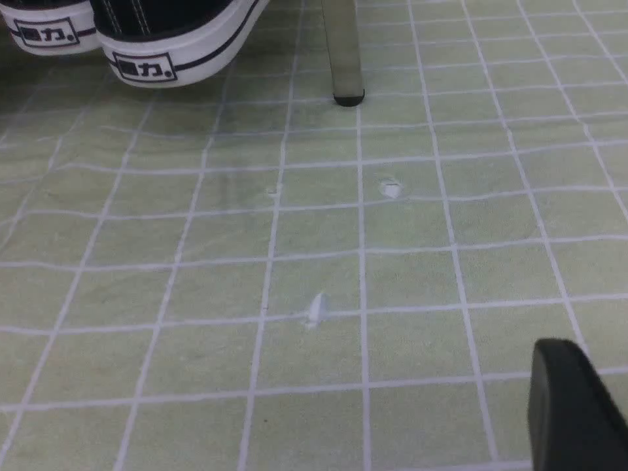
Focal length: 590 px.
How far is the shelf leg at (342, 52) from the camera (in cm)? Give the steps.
Actual size ≈ 2.1 cm
Edge pixels: (328, 54), (360, 51)
Size in the image = √((360 - 328)² + (54 - 51)²) = 32 px
Depth = focal length × actual size / size in the image = 590 × 2.1 / 32 = 38.7 cm
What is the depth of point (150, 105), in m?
0.432
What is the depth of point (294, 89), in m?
0.437
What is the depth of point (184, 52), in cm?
28.7
